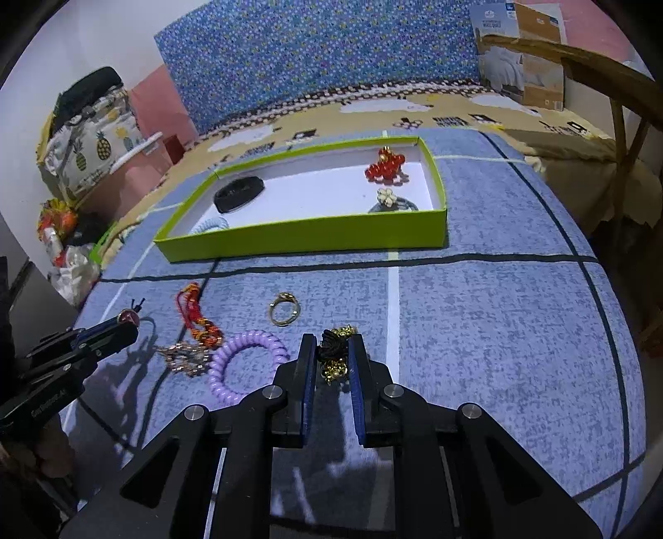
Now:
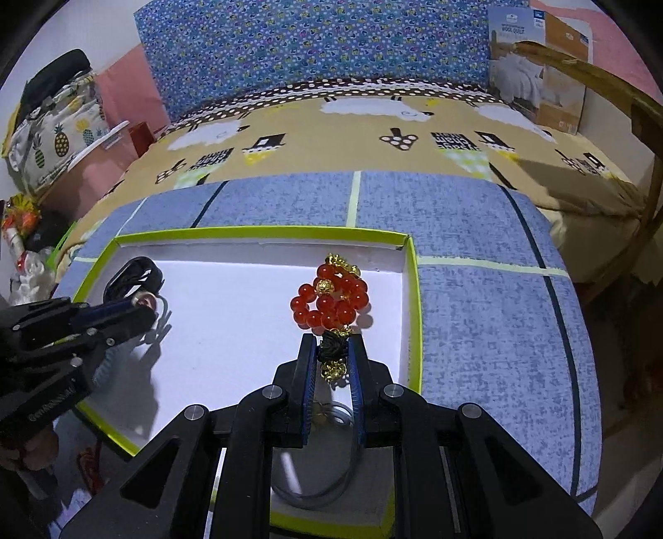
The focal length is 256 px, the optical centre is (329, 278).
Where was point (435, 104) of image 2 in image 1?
[434, 99]
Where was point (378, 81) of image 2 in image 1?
[384, 85]
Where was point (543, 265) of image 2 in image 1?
[507, 158]
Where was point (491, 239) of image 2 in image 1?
[470, 149]
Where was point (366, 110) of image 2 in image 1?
[378, 108]
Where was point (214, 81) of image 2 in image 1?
[238, 95]
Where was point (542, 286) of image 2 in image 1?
[506, 164]
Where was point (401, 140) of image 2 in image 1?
[409, 124]
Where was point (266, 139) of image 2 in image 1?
[302, 133]
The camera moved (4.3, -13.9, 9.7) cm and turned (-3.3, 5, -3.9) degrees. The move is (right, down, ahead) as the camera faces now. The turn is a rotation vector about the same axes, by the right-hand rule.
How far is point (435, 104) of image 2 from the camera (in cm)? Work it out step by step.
Same point in image 1: (434, 99)
Lens distortion: too large to triangulate
Estimated depth ≈ 65.5 cm
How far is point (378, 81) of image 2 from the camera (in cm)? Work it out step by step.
Same point in image 1: (384, 85)
Lens distortion: too large to triangulate
Estimated depth ≈ 85.0 cm
